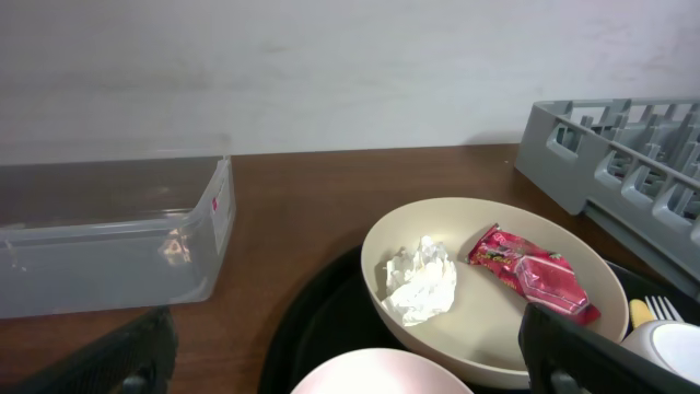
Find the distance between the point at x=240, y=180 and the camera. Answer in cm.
Approx. 53.7 cm
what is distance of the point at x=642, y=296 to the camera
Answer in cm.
Approx. 31.8 cm
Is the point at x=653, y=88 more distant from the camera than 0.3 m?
Yes
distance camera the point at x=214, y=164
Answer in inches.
Approx. 17.0 in
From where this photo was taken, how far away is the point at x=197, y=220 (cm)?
Approx. 27.3 cm
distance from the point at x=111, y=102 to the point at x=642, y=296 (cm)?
Approx. 71.3 cm
